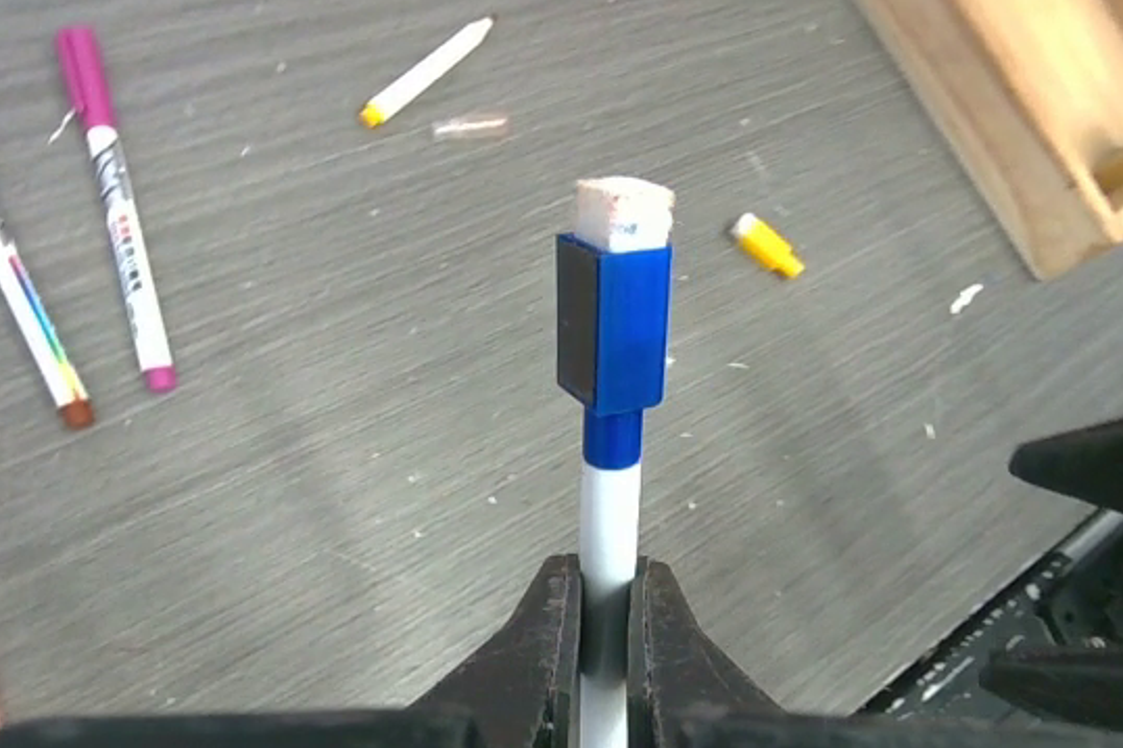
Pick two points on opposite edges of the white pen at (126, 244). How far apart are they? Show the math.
Actual span ≈ 13.9 cm
Opposite edges: (73, 29), (163, 391)
Apparent span = sqrt((163 - 73)^2 + (391 - 29)^2) = 373 px
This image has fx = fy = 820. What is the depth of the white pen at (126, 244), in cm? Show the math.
Distance from the camera = focal length * actual span / apparent span = 820 * 13.9 / 373 = 30.6 cm
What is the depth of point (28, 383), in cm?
28.3
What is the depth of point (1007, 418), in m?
0.477
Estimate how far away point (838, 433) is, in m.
0.423
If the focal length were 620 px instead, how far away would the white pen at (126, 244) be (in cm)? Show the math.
Distance from the camera = focal length * actual span / apparent span = 620 * 13.9 / 373 = 23.1 cm
